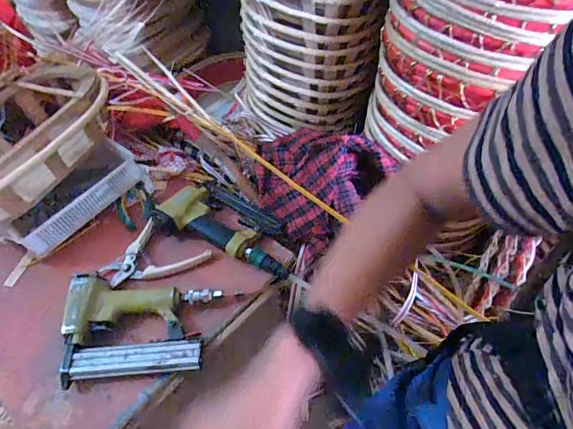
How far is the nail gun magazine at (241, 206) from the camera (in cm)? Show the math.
Edge pixels: (208, 188), (284, 231)
Physical span ≈ 15.3 cm
Apparent span = √((284 - 208)² + (231 - 188)²) = 87 px
Focal length ≈ 410 px
Depth = focal length × physical span / apparent span = 410 × 15.3 / 87 = 72.1 cm
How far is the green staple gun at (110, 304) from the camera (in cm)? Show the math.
Edge pixels: (65, 297), (224, 297)
Physical span ≈ 23.0 cm
Apparent span = 224 - 65 = 159 px
Depth = focal length × physical span / apparent span = 410 × 23.0 / 159 = 59.3 cm
